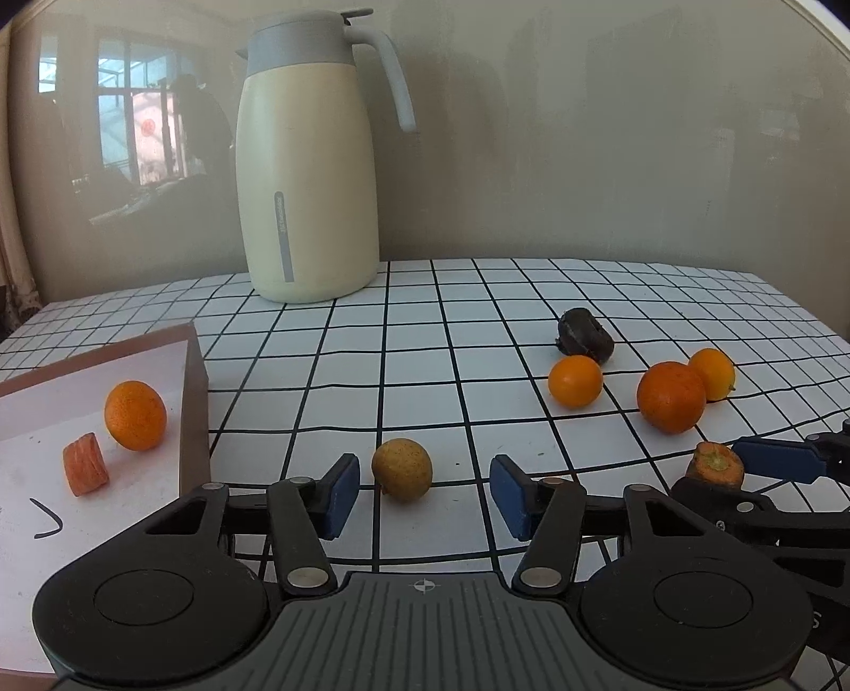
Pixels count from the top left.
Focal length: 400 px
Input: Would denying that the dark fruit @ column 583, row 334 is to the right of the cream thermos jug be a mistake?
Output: Yes
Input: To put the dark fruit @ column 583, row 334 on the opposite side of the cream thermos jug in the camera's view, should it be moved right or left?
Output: Left
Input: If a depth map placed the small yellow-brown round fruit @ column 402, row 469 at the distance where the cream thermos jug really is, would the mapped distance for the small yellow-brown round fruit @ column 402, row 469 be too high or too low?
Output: Too high
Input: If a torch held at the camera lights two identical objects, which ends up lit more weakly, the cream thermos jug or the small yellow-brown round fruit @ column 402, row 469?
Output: The cream thermos jug
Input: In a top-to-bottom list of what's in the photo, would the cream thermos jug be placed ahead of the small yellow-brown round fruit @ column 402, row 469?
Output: Yes
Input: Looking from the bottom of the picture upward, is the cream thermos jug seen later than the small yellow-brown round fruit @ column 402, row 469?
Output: Yes
